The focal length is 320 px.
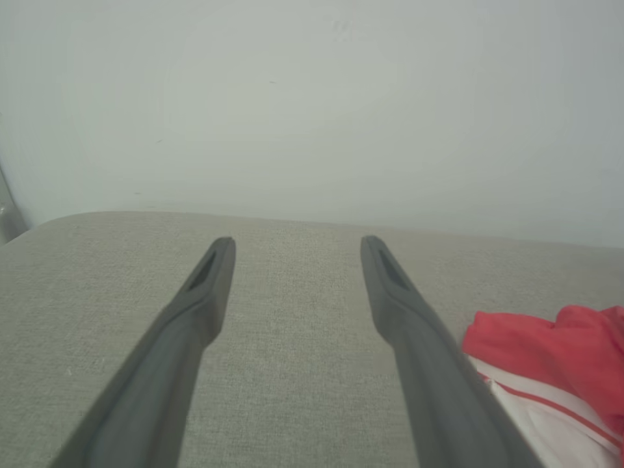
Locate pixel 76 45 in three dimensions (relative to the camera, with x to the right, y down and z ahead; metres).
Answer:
(-0.395, -0.317, 0.501)

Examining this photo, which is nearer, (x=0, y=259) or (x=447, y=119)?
(x=0, y=259)

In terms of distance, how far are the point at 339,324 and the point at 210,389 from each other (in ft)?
0.365

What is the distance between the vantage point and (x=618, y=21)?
47.0 cm

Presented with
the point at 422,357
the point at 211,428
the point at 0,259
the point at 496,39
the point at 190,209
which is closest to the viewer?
the point at 422,357

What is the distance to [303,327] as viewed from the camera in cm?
26.6

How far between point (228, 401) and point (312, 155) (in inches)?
18.16

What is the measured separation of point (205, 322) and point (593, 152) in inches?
30.17

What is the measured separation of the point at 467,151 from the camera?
0.580 m

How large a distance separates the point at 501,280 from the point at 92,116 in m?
0.698

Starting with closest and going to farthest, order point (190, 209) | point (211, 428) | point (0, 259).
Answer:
point (211, 428), point (0, 259), point (190, 209)

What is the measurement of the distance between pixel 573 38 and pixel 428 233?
0.411m

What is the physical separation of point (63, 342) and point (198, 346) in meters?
0.237

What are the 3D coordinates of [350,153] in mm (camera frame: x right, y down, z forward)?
(70, -150, 585)

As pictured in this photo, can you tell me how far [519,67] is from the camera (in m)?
0.509

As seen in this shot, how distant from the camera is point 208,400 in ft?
0.685

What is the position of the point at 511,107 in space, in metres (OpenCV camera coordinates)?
(0.347, -0.220, 0.540)

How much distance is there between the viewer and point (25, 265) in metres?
0.319

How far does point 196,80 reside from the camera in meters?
0.529

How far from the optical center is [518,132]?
56.2cm

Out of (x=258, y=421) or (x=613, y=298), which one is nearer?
(x=258, y=421)

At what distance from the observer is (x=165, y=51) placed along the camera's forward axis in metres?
0.507
